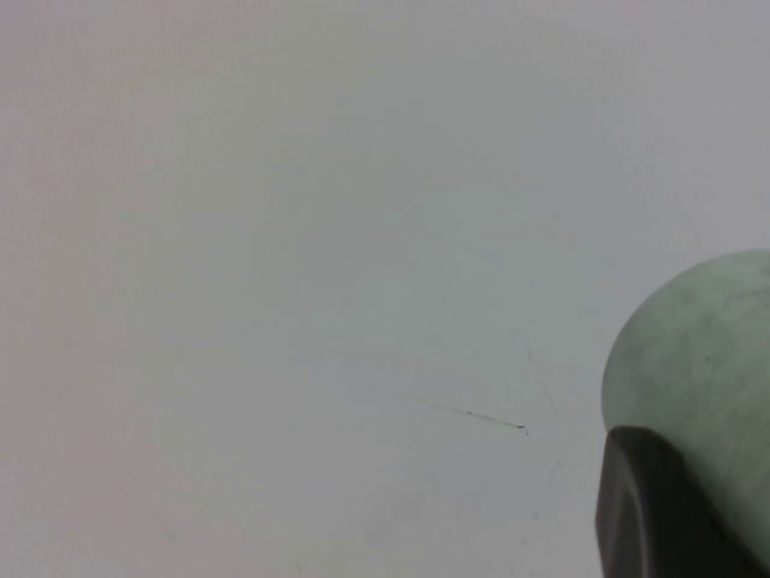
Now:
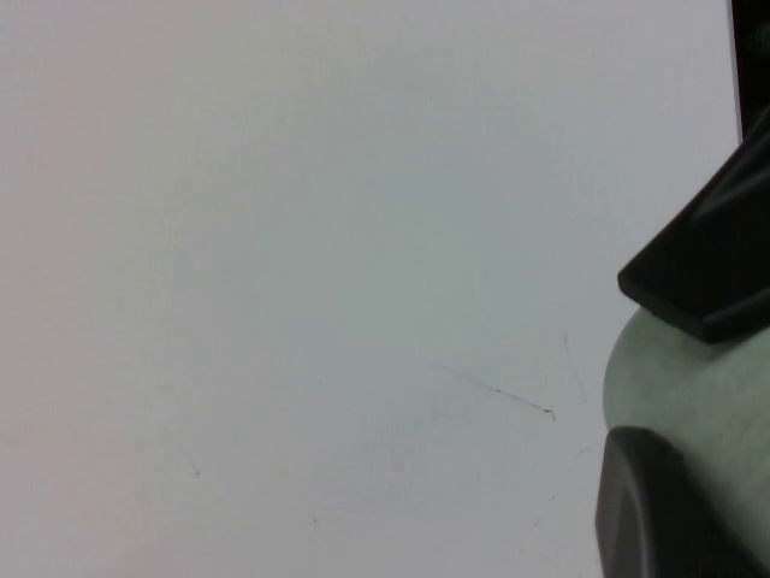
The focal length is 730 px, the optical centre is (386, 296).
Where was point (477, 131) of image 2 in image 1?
[413, 162]
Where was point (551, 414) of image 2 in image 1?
[523, 430]
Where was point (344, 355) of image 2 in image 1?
[309, 398]
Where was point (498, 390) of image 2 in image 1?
[467, 413]
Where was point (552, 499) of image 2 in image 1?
[535, 514]
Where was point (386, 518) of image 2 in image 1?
[371, 556]
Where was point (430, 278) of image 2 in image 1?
[385, 311]
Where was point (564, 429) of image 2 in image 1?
[538, 443]
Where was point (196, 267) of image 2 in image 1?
[149, 330]
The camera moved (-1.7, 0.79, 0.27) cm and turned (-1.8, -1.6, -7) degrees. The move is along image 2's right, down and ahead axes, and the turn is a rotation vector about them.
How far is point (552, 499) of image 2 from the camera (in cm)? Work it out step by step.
Match in image 1: (535, 514)
Lens distortion: small
With the camera's turn undone = (535, 514) rotated by (1.8, 1.6, 7) degrees = (529, 508)
Parallax in x = 529 - 552 = -23 px
Pixels from centre = 529 - 386 = 143 px
Depth = (focal length * move right - pixels from centre * move ahead) / parallax = (730 * (-1.7) - 143 * 0.27) / (-23) = (-1241 - 38.61) / (-23) = -1279.61 / (-23) = 55.6 cm
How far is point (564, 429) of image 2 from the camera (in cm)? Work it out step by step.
Match in image 1: (538, 443)
Lens distortion: small
With the camera's turn undone = (538, 443) rotated by (1.8, 1.6, 7) degrees = (541, 439)
Parallax in x = 541 - 564 = -23 px
Pixels from centre = 541 - 386 = 155 px
Depth = (focal length * move right - pixels from centre * move ahead) / parallax = (730 * (-1.7) - 155 * 0.27) / (-23) = (-1241 - 41.85) / (-23) = -1282.85 / (-23) = 55.8 cm
